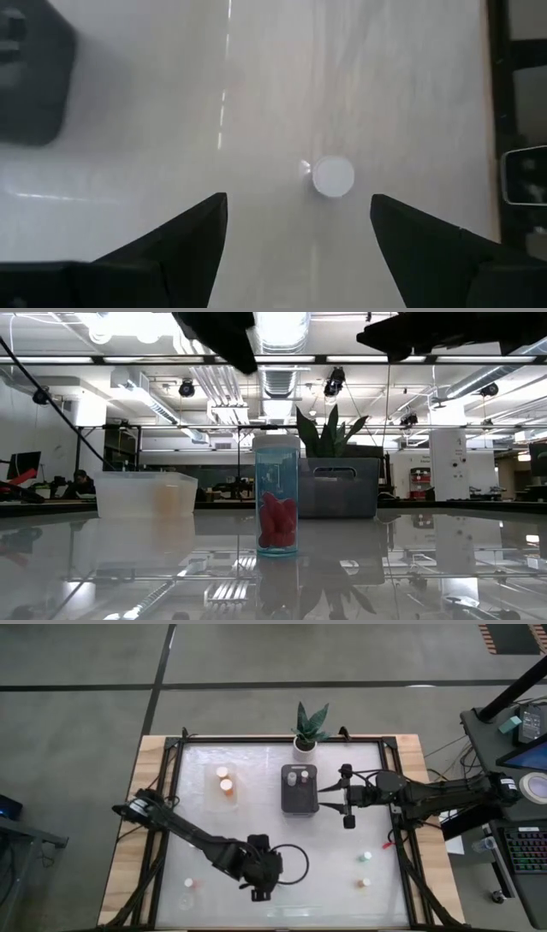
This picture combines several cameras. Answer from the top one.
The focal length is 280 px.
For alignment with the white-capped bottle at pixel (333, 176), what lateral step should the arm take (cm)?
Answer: right 2.9
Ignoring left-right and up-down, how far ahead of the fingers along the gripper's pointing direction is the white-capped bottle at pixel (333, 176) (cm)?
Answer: 7.7
